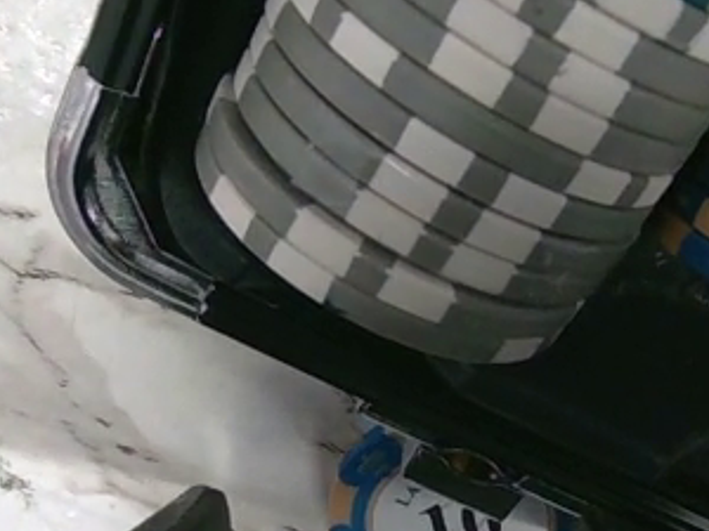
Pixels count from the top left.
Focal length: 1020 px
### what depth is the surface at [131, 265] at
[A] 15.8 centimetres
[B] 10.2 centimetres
B

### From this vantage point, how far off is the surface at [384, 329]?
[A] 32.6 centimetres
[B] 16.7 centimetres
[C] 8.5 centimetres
C

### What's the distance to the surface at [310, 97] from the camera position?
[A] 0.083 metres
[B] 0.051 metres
A

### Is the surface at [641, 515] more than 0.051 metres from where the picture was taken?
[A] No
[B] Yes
B

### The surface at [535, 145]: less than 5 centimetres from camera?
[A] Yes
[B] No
B

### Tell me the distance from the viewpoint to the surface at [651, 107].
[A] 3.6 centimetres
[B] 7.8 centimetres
B

